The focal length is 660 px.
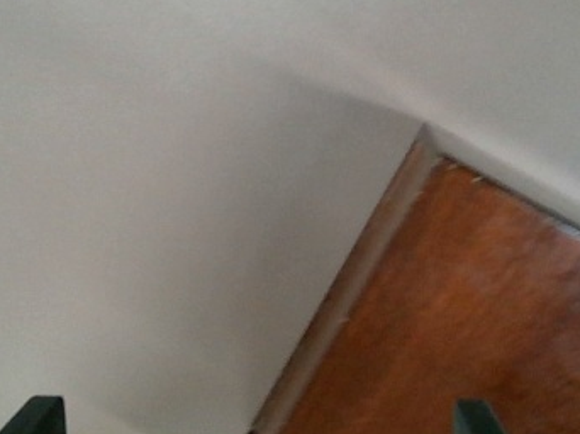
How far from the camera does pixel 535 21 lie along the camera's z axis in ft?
1.74

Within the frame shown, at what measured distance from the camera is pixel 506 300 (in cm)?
37.4

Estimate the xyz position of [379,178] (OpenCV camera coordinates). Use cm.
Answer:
(7.9, -3.4, 58.0)

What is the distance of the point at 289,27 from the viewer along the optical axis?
1.849ft

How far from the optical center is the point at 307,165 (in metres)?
0.59

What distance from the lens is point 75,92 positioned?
1.992ft

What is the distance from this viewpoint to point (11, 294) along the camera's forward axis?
2.180ft

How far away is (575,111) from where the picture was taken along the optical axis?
0.54 m

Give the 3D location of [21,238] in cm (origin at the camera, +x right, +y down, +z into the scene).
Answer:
(-26.3, 2.0, 64.9)

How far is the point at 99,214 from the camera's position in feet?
2.07

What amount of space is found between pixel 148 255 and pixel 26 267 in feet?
0.42

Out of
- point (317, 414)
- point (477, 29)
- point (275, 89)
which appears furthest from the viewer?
point (275, 89)

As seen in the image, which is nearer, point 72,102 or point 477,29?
point 477,29

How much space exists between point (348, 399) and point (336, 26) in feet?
1.03

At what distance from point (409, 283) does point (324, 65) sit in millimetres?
255

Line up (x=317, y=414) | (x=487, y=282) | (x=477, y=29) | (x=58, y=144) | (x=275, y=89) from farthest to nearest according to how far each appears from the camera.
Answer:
(x=58, y=144)
(x=275, y=89)
(x=477, y=29)
(x=317, y=414)
(x=487, y=282)

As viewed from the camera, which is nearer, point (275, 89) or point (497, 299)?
point (497, 299)

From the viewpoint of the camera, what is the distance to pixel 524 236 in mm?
364

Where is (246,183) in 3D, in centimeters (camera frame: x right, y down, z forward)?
(-3.9, -3.1, 60.1)

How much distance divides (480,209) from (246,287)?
305 mm

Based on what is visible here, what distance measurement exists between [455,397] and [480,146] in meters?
0.25

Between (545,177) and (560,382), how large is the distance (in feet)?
0.75

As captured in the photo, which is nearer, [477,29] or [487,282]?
[487,282]
